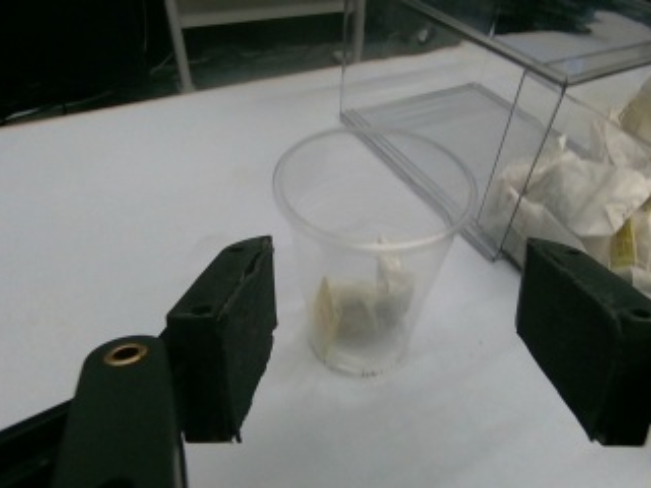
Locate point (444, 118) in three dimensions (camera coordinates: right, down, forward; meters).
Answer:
(0.068, -0.072, 0.249)

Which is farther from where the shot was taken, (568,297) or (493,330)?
(493,330)

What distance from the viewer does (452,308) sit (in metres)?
0.23

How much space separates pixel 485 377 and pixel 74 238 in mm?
238

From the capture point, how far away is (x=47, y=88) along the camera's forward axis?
164.6 cm

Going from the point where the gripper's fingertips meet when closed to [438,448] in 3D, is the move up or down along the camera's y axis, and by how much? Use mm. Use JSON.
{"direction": "down", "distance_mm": 78}

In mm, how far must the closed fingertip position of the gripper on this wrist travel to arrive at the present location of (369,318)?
57

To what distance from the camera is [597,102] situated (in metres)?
0.21

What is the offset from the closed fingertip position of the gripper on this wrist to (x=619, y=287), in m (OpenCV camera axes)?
(0.034, 0.000, -0.039)

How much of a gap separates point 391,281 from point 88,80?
1795mm

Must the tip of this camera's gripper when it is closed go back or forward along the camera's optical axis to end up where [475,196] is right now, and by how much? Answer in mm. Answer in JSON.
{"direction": "forward", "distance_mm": 33}

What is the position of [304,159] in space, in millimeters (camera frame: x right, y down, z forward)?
(-8, -32, 166)

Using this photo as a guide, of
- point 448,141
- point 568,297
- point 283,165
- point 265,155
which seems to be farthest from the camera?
point 265,155

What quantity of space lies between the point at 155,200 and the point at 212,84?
1651 millimetres

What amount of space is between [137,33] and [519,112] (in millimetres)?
1585

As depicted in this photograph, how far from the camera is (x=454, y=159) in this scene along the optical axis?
6.32 inches

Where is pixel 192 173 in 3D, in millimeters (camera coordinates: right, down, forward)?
(-91, -48, 310)

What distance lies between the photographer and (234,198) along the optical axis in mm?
292

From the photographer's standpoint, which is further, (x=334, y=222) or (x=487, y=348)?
(x=487, y=348)

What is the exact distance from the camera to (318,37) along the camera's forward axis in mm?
2096

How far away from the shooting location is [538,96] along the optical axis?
0.618ft

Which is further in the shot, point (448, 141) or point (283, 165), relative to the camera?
point (448, 141)

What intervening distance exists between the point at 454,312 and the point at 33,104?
75.99 inches

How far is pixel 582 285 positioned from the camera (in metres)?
0.07

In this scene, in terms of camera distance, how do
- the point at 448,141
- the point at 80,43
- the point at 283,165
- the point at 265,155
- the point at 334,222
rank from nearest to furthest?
the point at 283,165 < the point at 334,222 < the point at 448,141 < the point at 265,155 < the point at 80,43

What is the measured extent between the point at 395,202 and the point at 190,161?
0.614 ft

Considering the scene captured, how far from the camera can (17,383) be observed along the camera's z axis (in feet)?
0.66
